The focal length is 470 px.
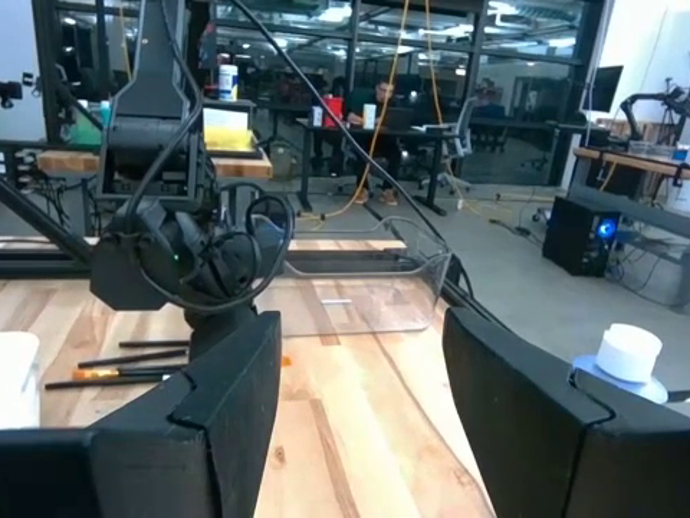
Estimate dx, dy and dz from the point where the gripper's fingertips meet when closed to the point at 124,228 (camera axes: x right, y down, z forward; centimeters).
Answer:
(-16.2, -3.9, 21.4)

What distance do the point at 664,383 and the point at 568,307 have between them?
0.750 metres

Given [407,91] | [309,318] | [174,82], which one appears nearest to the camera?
[174,82]

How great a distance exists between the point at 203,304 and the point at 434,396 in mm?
245

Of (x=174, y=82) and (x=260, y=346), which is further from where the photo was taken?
(x=174, y=82)

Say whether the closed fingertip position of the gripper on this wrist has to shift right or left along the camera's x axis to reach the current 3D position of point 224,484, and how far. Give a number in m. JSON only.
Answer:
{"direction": "left", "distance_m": 0.024}

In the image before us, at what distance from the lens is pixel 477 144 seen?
15.760 ft

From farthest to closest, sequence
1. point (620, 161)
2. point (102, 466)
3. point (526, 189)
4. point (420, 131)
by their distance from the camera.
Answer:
point (526, 189) → point (420, 131) → point (620, 161) → point (102, 466)

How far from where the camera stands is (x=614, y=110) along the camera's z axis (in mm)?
3457

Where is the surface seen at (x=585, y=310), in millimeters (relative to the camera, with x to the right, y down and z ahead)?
(1419, 301, 2805)

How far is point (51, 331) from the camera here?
50.9cm

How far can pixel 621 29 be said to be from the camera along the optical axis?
3681mm

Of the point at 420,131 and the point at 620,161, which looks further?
the point at 420,131

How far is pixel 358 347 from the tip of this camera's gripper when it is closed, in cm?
44.6

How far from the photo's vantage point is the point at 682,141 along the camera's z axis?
3.198m

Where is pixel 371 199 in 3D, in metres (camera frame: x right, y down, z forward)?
(0.254, -0.584, 4.596)

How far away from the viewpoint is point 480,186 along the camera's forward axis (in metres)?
4.924

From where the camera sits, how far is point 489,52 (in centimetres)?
451.2

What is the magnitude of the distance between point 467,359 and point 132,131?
352 millimetres

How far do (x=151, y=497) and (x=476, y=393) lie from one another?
0.062m

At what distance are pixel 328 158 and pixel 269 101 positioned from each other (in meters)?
0.855

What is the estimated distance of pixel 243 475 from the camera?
2.98 inches

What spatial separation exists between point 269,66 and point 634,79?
116.55 inches

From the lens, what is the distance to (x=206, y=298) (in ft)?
1.312

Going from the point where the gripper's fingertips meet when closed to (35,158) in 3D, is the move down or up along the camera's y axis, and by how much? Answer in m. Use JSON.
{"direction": "up", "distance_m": 0.334}

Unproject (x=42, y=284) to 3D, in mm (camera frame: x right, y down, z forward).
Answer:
(-412, 34, 618)

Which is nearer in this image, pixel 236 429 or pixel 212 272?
pixel 236 429
